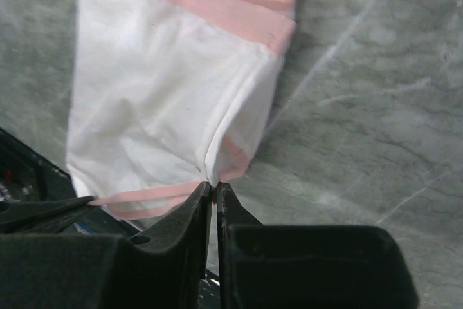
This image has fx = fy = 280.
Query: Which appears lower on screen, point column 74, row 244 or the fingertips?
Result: Point column 74, row 244.
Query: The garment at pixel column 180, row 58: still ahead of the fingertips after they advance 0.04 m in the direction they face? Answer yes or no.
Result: Yes.
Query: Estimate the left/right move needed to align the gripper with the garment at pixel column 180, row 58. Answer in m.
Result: 0.022 m to the left.
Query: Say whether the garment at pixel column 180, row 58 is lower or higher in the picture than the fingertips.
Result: Higher.
